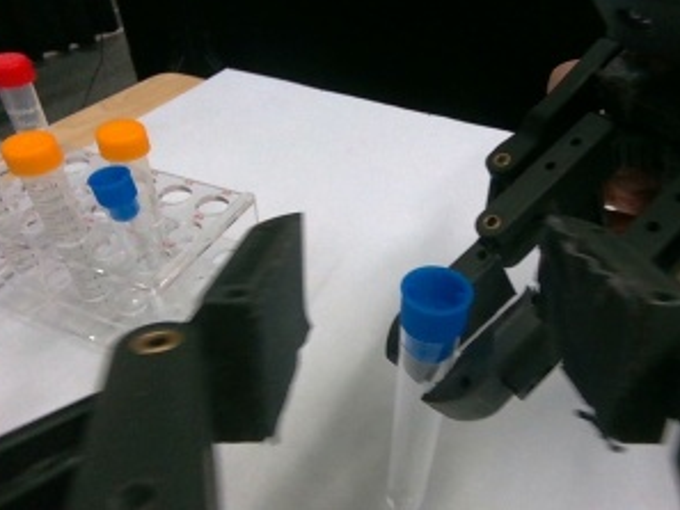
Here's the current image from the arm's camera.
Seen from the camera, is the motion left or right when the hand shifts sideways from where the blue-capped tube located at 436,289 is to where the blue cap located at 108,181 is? left
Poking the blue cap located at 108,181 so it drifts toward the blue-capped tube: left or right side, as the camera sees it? left
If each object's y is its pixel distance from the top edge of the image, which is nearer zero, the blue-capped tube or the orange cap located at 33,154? the orange cap
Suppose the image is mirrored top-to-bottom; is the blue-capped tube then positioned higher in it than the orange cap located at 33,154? yes
